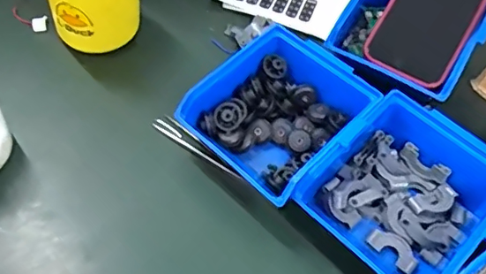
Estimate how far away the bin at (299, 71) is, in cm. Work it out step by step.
Endpoints: (325, 58), (228, 166)
Actual size: about 12.7 cm
Size in pixels = sqrt((325 - 228)^2 + (166 - 58)^2) = 145 px
Focal length: about 520 px
Distance from the camera = focal length * actual size / size in pixels = 520 * 12.7 / 145 = 45.5 cm
